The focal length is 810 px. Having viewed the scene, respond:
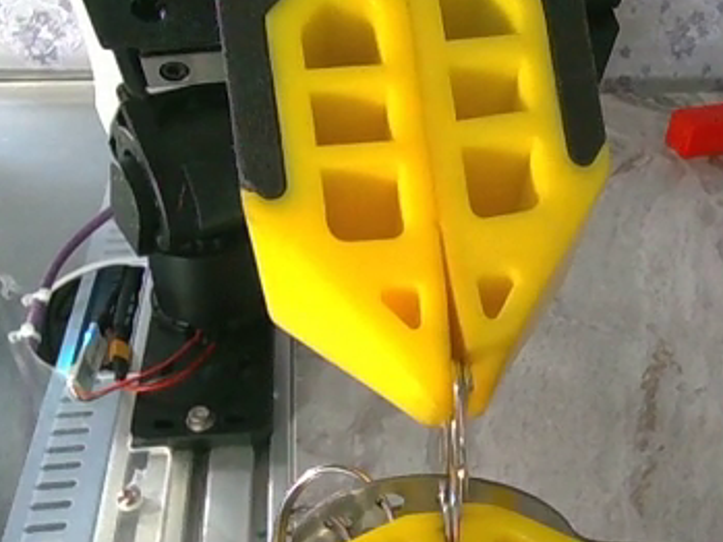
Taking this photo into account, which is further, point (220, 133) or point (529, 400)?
point (529, 400)

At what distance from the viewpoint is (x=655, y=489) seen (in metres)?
0.40

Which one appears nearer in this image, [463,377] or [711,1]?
[463,377]

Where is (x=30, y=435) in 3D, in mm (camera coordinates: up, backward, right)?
(-83, -430, -167)

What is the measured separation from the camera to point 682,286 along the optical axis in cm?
50.8

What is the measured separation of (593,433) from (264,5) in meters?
0.36

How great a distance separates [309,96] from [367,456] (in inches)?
12.92

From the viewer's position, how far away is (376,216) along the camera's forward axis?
0.11 metres

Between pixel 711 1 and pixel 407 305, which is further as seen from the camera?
pixel 711 1

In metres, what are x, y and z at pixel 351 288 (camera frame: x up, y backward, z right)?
(-0.002, -0.104, -0.001)

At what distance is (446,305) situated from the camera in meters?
0.10

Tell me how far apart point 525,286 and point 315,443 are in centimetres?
33.1

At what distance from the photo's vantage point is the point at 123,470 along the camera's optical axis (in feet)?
1.35

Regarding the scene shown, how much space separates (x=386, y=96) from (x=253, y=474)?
0.33 meters

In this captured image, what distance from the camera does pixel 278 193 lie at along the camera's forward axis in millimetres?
106

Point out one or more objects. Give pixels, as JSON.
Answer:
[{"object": "keyring", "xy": [313, 497]}]

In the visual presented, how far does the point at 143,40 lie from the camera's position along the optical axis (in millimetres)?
151

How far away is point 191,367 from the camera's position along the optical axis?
444mm
